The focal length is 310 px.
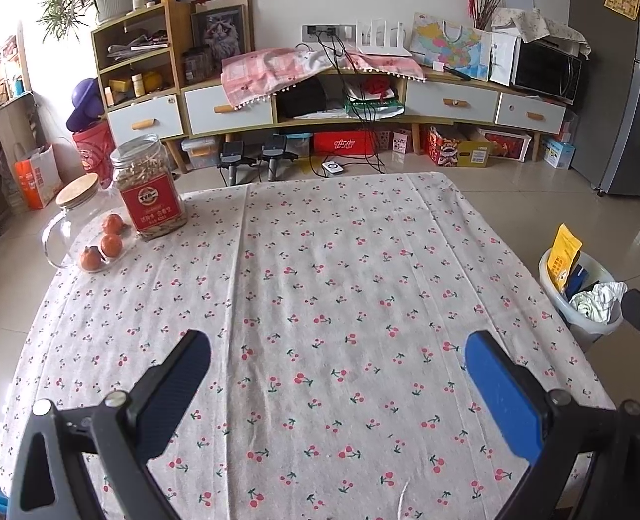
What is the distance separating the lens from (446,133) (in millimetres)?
1268

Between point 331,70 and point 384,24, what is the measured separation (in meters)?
0.407

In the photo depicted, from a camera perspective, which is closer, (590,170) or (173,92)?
(173,92)

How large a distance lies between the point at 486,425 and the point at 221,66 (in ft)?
4.972

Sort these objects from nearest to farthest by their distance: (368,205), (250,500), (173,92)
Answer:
1. (250,500)
2. (368,205)
3. (173,92)

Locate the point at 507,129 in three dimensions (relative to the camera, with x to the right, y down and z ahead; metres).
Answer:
(0.961, -0.669, 1.246)

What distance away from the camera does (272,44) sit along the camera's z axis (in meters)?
1.146

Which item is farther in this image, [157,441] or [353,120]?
[353,120]

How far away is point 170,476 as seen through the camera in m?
0.199

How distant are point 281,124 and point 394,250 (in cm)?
97.2

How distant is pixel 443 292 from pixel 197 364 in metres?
0.319

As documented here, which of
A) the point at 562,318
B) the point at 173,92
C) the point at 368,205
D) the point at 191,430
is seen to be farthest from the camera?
the point at 173,92

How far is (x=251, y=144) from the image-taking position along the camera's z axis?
1.228 metres

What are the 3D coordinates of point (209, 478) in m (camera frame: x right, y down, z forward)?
(-0.099, 0.191, 0.203)

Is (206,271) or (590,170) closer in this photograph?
(206,271)

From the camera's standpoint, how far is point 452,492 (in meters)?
0.185

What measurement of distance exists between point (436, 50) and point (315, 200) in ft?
4.025

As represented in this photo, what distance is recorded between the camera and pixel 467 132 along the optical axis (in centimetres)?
135.6

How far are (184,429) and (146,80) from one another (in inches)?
54.95

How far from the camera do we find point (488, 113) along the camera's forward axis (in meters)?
1.144

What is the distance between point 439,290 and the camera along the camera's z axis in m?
0.353

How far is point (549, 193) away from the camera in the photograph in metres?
1.120

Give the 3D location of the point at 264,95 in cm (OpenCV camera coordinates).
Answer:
(-22.4, -63.6, 105.1)
